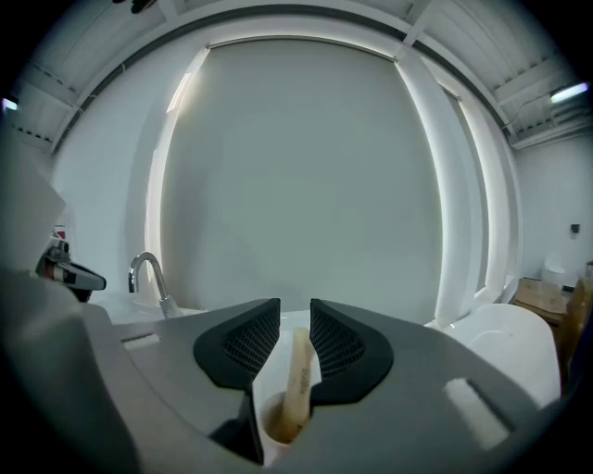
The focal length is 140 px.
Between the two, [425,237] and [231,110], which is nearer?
[231,110]

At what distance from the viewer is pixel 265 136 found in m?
0.515

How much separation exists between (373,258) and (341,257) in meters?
0.156

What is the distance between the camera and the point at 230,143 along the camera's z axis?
0.503 m

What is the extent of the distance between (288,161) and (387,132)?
56.0cm

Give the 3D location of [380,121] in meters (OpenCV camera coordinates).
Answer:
(0.436, -0.592, 0.558)

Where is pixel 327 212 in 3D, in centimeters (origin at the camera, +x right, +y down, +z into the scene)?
(11.7, -8.4, 54.2)

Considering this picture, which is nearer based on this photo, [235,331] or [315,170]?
[235,331]

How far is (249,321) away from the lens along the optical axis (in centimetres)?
6.7

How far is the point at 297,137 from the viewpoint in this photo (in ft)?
1.727

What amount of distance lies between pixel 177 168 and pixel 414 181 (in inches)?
45.51

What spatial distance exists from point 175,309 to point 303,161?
0.681 metres

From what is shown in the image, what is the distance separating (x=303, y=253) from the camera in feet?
1.763

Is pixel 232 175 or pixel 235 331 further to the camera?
pixel 232 175

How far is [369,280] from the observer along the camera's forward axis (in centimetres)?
56.3

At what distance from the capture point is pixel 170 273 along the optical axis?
49.3cm

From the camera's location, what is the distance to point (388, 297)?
1.885 ft

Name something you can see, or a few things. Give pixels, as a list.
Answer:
- cup (276, 425)
- toothbrush (298, 375)
